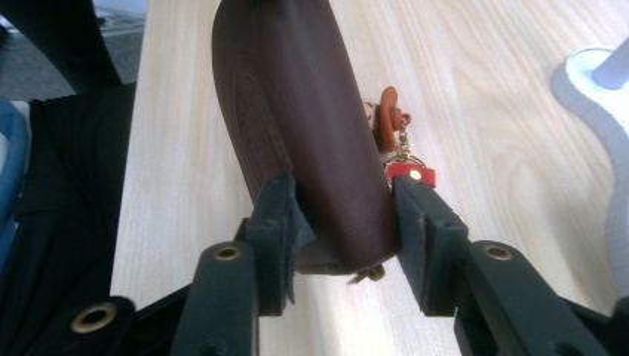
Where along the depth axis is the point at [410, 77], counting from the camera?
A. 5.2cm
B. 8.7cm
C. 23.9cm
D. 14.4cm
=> C. 23.9cm
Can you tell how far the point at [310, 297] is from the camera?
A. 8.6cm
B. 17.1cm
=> B. 17.1cm
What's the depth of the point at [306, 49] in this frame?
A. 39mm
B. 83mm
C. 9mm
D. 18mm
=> B. 83mm
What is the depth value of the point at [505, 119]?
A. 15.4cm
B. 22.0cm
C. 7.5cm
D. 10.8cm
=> B. 22.0cm
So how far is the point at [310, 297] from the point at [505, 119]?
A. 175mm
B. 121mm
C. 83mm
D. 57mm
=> A. 175mm
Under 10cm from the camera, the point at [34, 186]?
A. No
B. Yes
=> A. No
